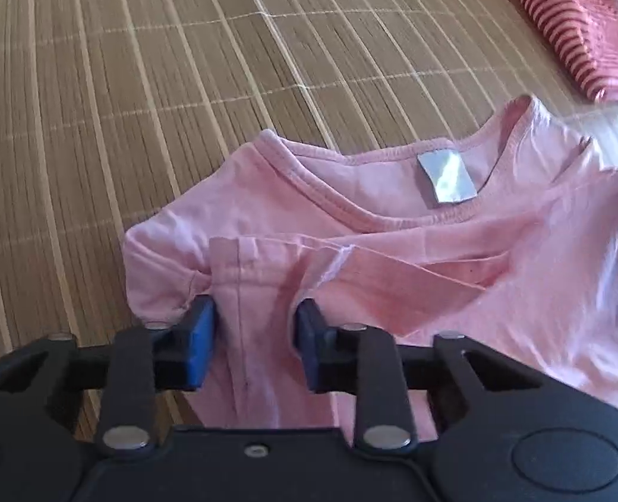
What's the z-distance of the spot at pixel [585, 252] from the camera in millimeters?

The depth is 232 mm.

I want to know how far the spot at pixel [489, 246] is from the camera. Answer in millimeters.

Somewhere near 215 mm.

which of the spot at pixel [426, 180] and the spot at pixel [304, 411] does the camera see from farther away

It would be the spot at pixel [426, 180].

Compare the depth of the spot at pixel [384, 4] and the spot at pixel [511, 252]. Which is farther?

The spot at pixel [384, 4] lies farther out.

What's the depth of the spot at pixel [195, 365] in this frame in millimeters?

That's 100 mm.

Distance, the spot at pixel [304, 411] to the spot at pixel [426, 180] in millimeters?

133 mm

